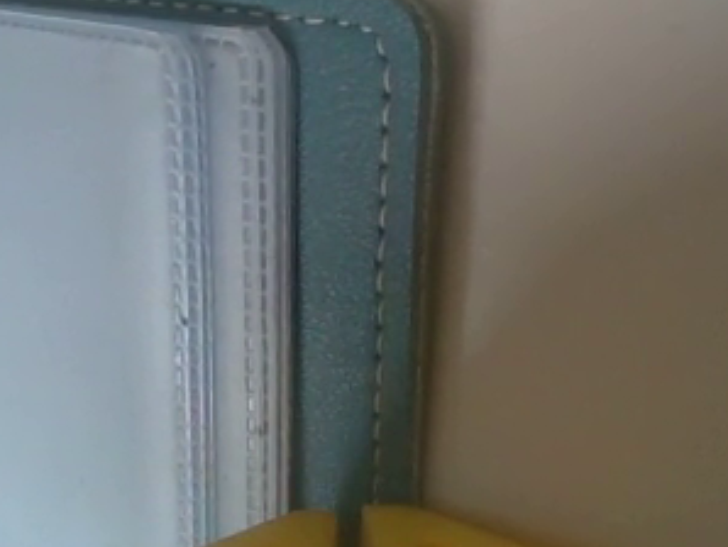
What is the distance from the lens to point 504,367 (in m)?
0.08

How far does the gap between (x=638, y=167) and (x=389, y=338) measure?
0.03 meters

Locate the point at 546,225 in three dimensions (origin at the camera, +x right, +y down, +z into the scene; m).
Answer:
(0.015, -0.004, 0.079)

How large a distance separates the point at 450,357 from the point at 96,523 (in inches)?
1.89

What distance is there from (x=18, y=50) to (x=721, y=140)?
6.8cm

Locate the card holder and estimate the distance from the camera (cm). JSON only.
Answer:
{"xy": [350, 240], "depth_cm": 8.3}

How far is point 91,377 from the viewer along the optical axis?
102mm

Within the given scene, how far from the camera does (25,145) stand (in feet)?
0.32

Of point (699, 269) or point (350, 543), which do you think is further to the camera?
point (350, 543)

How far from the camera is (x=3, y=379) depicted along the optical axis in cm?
11.2

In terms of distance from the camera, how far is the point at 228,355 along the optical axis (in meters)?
0.09

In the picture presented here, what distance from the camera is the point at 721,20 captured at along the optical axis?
67mm

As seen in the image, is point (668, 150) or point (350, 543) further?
point (350, 543)

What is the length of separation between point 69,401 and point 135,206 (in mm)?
27

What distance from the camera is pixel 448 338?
0.285ft

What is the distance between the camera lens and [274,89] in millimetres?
80

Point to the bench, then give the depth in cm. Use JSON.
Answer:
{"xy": [726, 91], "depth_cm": 6.8}

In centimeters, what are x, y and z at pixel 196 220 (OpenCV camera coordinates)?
(-1.5, -0.5, 8.8)
